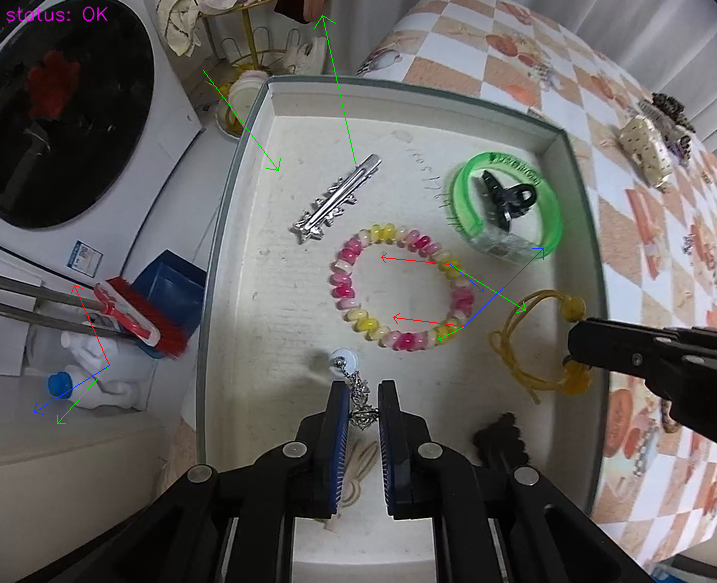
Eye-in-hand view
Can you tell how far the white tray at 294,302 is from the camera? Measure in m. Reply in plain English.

About 0.158 metres from the camera.

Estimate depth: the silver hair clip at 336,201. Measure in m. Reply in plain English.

Maybe 0.171 metres.

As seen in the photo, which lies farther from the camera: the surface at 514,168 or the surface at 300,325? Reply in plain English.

The surface at 514,168 is the more distant one.

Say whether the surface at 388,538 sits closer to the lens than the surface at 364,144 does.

Yep

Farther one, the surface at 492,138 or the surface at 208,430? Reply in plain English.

It would be the surface at 492,138.

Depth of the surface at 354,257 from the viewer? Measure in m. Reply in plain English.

Depth: 0.162 metres.

